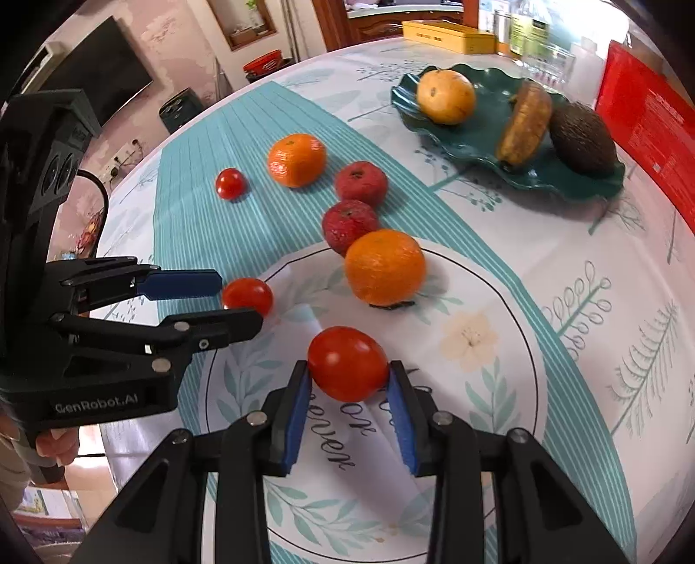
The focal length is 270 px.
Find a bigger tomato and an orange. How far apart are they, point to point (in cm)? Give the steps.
Bigger tomato: at (348, 365), depth ≈ 10.6 cm
Orange: at (385, 263), depth ≈ 11.9 cm
Gap across the image ≈ 4.6 cm
Depth gap = 11.9 - 10.6 = 1.3 cm
Distance = sqrt(gap across the image^2 + depth gap^2) = sqrt(4.6^2 + 1.3^2) = 4.8 cm
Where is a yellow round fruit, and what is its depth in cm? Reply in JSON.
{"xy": [445, 93], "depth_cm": 15.5}
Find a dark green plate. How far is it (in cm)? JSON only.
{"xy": [471, 142], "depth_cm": 17.7}
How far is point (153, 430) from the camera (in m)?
0.140
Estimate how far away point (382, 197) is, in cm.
15.5
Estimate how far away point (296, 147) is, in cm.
16.5
